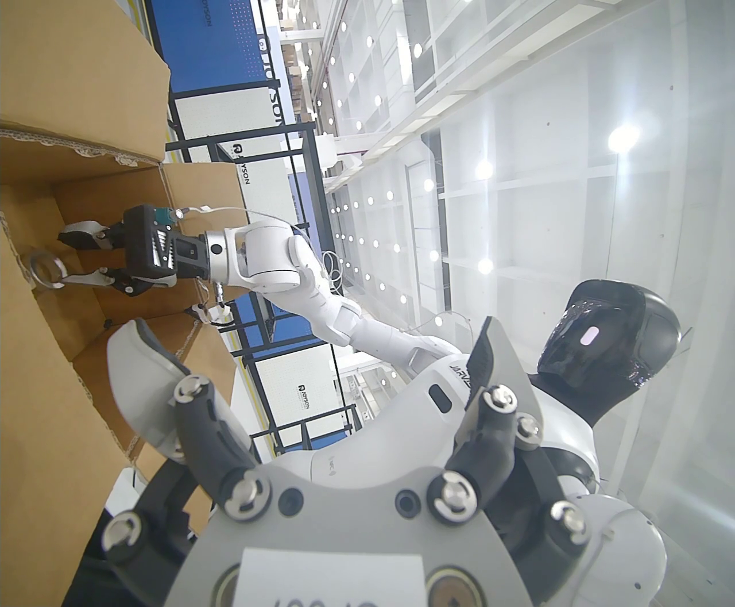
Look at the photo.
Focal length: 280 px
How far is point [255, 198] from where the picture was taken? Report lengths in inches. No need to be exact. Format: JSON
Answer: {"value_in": 115}
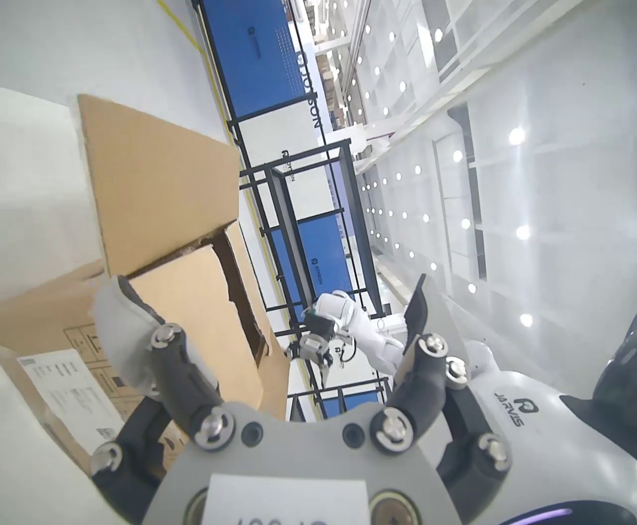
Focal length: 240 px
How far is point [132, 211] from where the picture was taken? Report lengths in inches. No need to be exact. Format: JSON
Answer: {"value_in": 7}
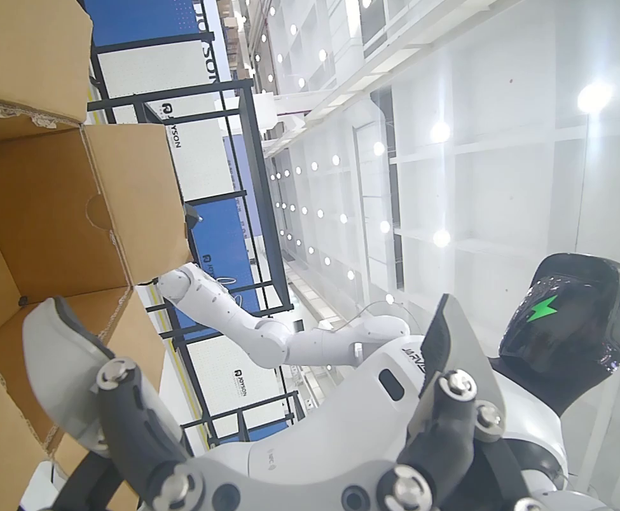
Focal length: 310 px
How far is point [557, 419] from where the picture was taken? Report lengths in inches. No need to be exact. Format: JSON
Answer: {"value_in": 17}
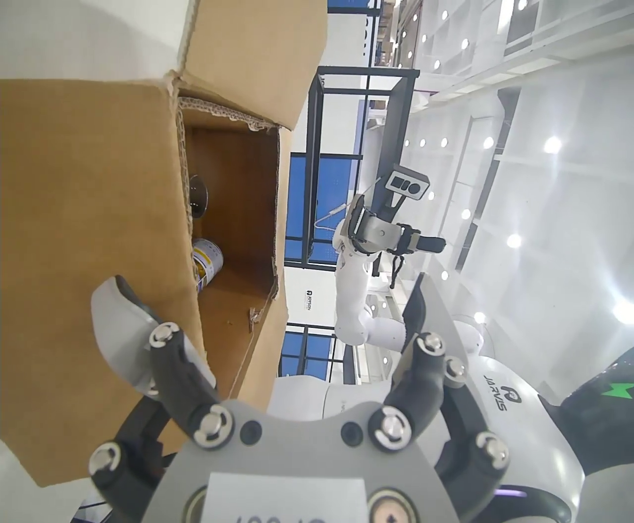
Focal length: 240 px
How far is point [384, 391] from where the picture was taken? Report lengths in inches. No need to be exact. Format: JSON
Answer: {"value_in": 20}
